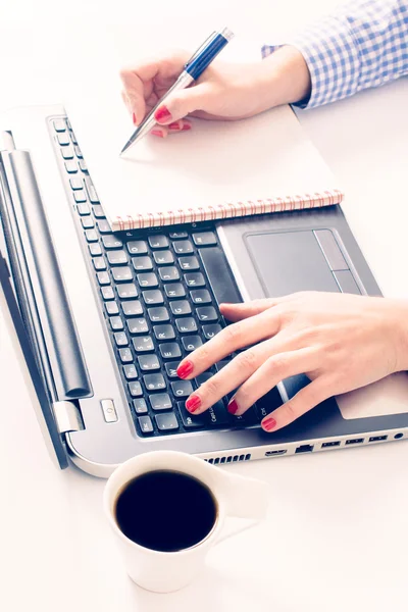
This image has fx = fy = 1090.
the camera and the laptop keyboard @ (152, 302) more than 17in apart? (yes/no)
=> Yes
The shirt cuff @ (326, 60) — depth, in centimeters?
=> About 105.4cm
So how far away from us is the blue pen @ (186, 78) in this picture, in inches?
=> About 38.9in
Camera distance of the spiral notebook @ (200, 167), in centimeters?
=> About 94.5cm
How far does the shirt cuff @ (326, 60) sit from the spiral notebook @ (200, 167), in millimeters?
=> About 202mm
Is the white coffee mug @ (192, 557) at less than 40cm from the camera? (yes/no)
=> No
